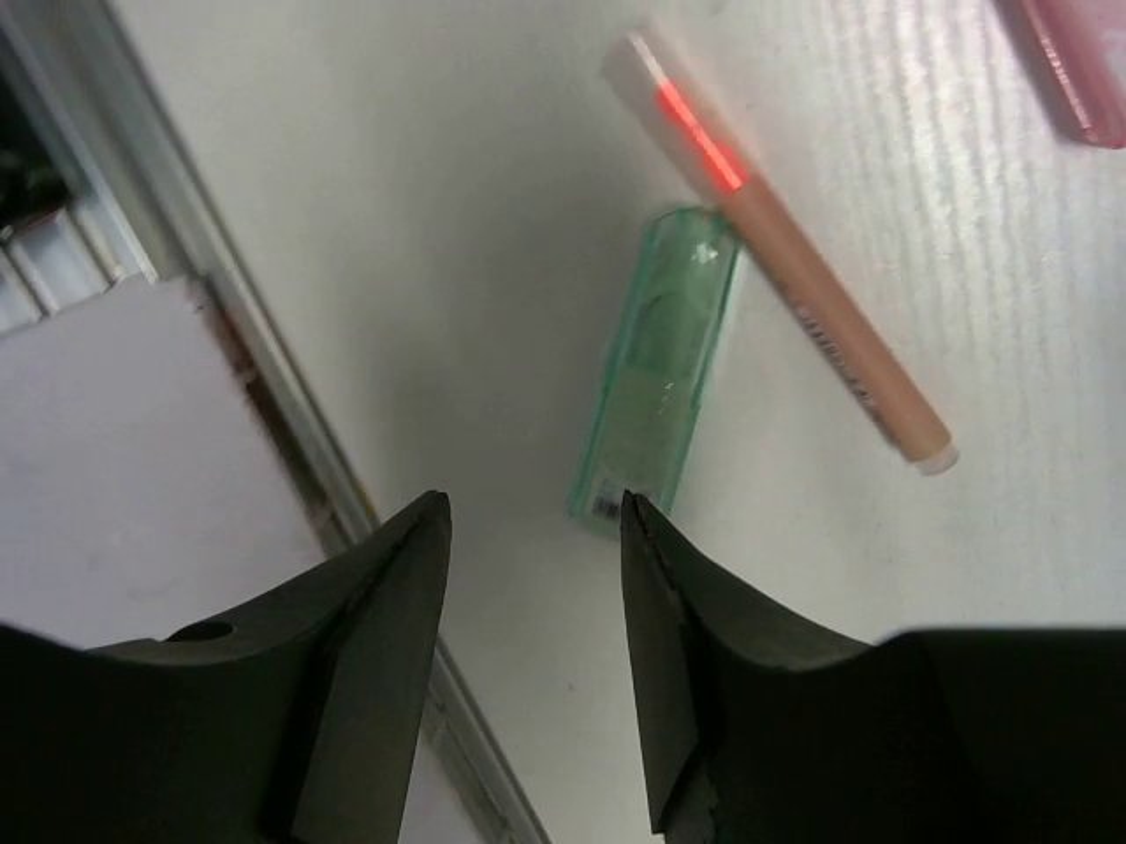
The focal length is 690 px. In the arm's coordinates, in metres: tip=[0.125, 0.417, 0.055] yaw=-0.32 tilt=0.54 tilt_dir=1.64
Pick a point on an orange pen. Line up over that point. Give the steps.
Orange pen: at (646, 74)
Where the gripper would land: (574, 437)
Gap right in the image ~ 0.015 m
Gap up in the image ~ 0.087 m
Image right, in the arm's axes = (cos(yaw), sin(yaw)) = (cos(-0.32), sin(-0.32)) = (0.949, -0.315)
Image up, in the arm's axes = (-sin(yaw), cos(yaw)) = (0.315, 0.949)
Move = gap right * image right + gap up * image up = 0.015 * (0.949, -0.315) + 0.087 * (0.315, 0.949) = (0.042, 0.078) m
Goal = tip + move = (0.125, 0.417) + (0.042, 0.078) = (0.167, 0.495) m
Length of the move = sqrt(0.042**2 + 0.078**2) = 0.089 m
Lined up before moving (within 0.02 m)? 0.089 >= 0.02, so no
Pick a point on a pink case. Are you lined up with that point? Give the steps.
Pink case: at (1081, 34)
Where the gripper would land: (574, 437)
Gap right in the image ~ 0.092 m
Gap up in the image ~ 0.092 m
Image right, in the arm's axes = (cos(yaw), sin(yaw)) = (cos(-0.32), sin(-0.32)) = (0.949, -0.315)
Image up, in the arm's axes = (-sin(yaw), cos(yaw)) = (0.315, 0.949)
Move = gap right * image right + gap up * image up = 0.092 * (0.949, -0.315) + 0.092 * (0.315, 0.949) = (0.116, 0.058) m
Goal = tip + move = (0.125, 0.417) + (0.116, 0.058) = (0.241, 0.475) m
Length of the move = sqrt(0.116**2 + 0.058**2) = 0.130 m
Lined up (within 0.02 m)? 0.130 >= 0.02, so no
